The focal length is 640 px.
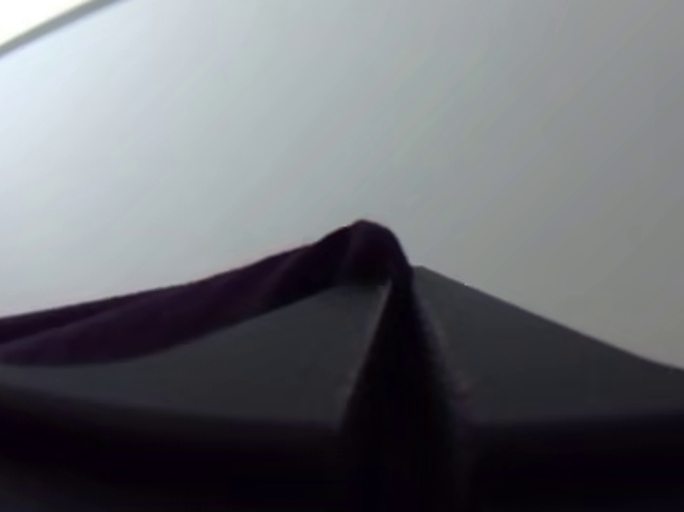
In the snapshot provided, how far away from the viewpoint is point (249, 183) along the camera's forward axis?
34.93 inches

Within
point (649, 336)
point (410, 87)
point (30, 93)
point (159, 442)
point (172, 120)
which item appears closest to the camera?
point (159, 442)

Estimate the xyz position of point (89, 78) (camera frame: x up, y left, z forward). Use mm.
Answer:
(288, 446, 1010)

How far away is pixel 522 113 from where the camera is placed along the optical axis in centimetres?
75.2

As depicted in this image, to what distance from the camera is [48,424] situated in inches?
1.71

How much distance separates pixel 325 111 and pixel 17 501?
0.835m

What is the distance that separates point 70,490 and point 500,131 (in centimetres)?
77.2

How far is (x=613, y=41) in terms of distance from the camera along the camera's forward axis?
0.710m

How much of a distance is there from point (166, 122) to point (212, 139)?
0.093m

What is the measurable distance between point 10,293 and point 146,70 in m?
0.497

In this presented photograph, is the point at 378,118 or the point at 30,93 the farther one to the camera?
the point at 30,93

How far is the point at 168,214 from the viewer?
0.937 metres

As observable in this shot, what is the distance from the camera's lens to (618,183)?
0.711 m

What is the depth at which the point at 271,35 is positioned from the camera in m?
0.881

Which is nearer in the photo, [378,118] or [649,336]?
[649,336]

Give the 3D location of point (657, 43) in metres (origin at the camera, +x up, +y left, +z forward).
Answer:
(0.255, -0.395, 0.690)

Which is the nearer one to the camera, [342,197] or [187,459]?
[187,459]

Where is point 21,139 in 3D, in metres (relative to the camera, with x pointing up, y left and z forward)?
(0.190, 0.608, 1.072)

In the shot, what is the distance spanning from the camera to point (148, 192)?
95.2 cm

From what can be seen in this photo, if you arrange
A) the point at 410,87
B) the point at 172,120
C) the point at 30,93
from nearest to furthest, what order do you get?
the point at 410,87
the point at 172,120
the point at 30,93

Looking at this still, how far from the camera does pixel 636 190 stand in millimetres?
703

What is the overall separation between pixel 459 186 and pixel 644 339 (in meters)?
0.301

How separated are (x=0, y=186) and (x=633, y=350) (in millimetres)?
1095
